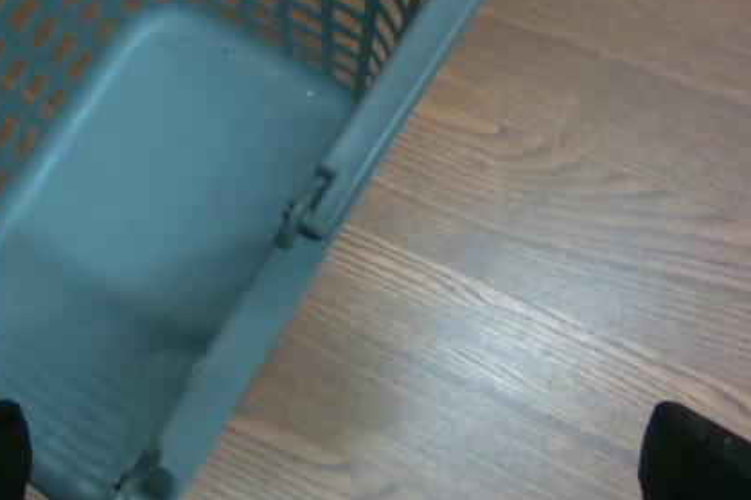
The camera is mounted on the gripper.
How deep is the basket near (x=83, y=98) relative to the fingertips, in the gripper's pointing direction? Roughly 0.394 meters ahead of the tips.
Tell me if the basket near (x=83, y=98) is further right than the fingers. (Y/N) N.
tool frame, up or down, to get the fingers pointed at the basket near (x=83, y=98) Move the gripper down.
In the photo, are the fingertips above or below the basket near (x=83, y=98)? In the photo, the fingertips are below the basket near (x=83, y=98).
